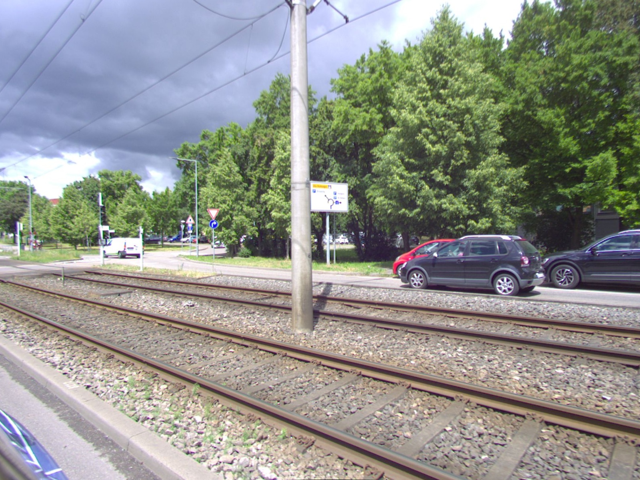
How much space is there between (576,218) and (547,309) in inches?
690

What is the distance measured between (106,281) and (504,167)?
17.1m

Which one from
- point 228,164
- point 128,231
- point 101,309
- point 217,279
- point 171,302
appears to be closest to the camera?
point 101,309

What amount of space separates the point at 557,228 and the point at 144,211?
57.1m

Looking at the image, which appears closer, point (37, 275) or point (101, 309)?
point (101, 309)

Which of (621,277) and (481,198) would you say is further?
(481,198)

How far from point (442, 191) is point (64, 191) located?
60.4 meters

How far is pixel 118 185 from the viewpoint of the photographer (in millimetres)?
70947

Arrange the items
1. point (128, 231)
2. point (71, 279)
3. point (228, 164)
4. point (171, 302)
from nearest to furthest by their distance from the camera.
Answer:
point (171, 302) → point (71, 279) → point (228, 164) → point (128, 231)

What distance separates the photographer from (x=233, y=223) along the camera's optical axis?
31921 mm

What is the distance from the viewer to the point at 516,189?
51.2 feet

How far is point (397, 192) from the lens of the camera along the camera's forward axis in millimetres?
16483

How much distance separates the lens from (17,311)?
31.6 feet

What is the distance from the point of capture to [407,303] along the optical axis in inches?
356

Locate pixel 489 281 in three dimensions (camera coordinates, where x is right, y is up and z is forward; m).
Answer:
(4.25, -1.02, 9.83)

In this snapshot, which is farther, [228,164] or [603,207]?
[228,164]

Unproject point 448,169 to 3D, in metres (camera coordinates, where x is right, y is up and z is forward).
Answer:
(5.23, 2.79, 16.03)

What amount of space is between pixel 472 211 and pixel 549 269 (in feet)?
23.4

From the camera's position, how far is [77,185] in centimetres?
7063

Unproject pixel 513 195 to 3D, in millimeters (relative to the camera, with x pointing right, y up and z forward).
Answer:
(7692, 1744, 15538)

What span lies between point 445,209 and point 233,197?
20140 mm

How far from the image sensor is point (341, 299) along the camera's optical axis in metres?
9.47

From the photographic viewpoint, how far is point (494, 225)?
1543cm
